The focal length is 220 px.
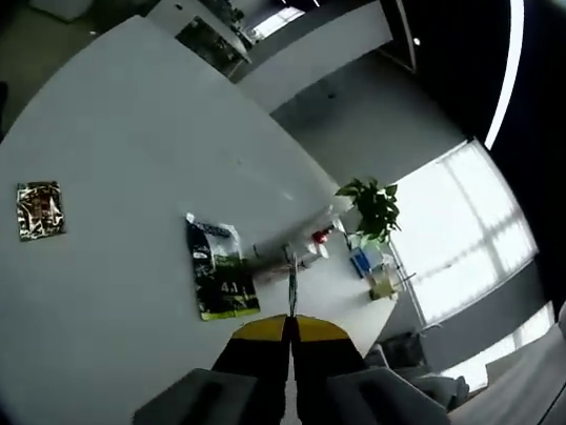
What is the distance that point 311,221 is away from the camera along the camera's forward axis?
30.9 centimetres

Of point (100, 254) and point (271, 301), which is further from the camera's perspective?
point (271, 301)

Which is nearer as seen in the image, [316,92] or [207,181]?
[207,181]

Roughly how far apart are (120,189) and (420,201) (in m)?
2.68

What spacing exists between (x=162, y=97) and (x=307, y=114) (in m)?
3.02

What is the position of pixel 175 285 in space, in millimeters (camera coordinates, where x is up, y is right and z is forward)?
(-87, -129, 234)

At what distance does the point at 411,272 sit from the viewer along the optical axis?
2113mm

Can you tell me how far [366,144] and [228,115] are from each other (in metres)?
2.38

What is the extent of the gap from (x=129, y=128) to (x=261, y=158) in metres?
0.46

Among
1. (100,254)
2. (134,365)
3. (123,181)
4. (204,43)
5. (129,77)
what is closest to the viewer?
(134,365)

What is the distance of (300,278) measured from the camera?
50.9 centimetres

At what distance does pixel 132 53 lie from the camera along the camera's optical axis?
332mm

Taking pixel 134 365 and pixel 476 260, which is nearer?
pixel 134 365

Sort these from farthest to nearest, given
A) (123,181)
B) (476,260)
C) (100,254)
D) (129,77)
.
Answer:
(476,260) > (129,77) > (123,181) > (100,254)

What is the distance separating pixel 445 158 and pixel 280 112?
8.223ft

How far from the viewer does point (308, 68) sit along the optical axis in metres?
2.22

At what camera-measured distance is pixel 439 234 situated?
2027 mm

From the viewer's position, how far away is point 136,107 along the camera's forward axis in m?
0.30

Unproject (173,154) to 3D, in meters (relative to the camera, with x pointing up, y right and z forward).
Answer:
(0.102, -0.192, 0.345)

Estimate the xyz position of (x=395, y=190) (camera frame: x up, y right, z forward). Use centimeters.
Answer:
(12.1, 62.5, 112.9)

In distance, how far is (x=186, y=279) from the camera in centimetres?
25.3

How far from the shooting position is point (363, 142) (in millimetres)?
2624

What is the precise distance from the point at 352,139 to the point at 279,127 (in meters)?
1.86
